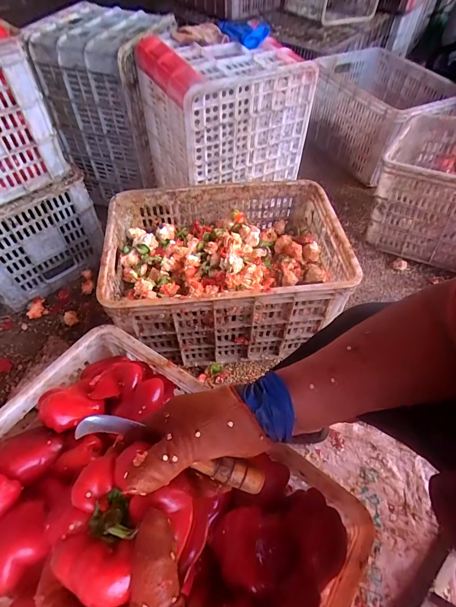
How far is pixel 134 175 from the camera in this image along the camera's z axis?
41.59 inches

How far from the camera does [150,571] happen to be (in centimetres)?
21.4

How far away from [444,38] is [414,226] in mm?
1068

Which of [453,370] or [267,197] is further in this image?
[267,197]

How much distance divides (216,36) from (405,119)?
70.8cm

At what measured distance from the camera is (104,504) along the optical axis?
0.271 m

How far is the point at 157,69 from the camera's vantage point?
77.1 centimetres

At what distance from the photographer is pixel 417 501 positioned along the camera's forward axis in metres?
0.689

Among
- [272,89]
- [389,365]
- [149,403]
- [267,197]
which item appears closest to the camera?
[389,365]

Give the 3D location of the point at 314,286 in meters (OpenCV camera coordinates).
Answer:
(0.166, -0.033, 0.645)

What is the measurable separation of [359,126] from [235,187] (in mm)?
743

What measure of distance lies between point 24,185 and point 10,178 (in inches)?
1.34

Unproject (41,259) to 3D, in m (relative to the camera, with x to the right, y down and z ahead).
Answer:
(-0.512, -0.121, 0.929)

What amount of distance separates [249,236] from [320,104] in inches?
36.00

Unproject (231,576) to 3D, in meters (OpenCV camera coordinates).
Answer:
(0.004, 0.306, 0.379)

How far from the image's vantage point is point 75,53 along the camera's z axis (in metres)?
0.826

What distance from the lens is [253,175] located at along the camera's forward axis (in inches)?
36.27

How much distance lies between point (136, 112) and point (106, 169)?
230mm

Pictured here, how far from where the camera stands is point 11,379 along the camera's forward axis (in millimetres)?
836

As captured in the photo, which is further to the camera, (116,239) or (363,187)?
(363,187)

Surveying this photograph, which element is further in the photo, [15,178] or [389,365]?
[15,178]

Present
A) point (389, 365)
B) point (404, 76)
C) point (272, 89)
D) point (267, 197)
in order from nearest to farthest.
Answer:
1. point (389, 365)
2. point (272, 89)
3. point (267, 197)
4. point (404, 76)

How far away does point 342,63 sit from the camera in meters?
1.331
